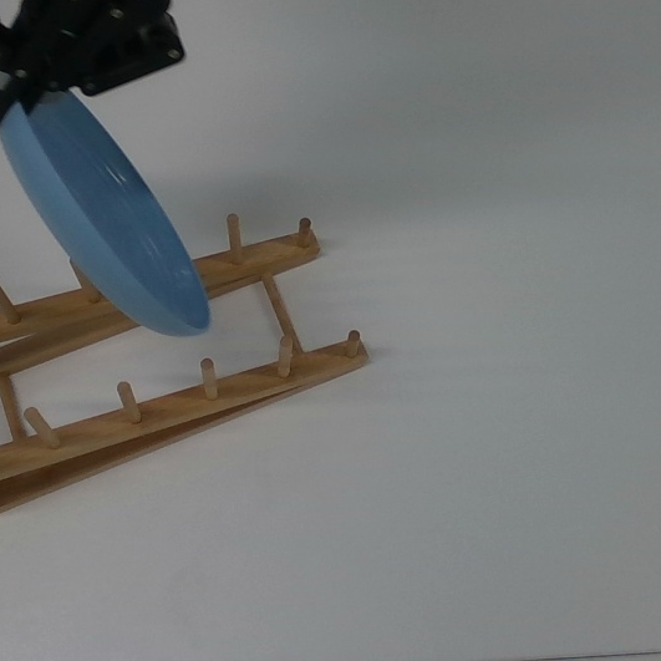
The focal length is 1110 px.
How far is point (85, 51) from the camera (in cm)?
55.8
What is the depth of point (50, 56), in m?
0.58
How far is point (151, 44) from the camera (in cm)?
57.6
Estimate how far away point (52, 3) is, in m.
0.53
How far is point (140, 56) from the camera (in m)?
0.58
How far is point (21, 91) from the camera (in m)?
0.58
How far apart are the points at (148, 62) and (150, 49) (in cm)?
0.9
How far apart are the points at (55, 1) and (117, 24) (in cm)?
3.4
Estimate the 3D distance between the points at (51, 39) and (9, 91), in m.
0.04
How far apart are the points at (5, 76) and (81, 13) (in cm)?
5.6
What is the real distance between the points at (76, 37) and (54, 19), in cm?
1.9
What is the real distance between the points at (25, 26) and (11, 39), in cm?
1.6
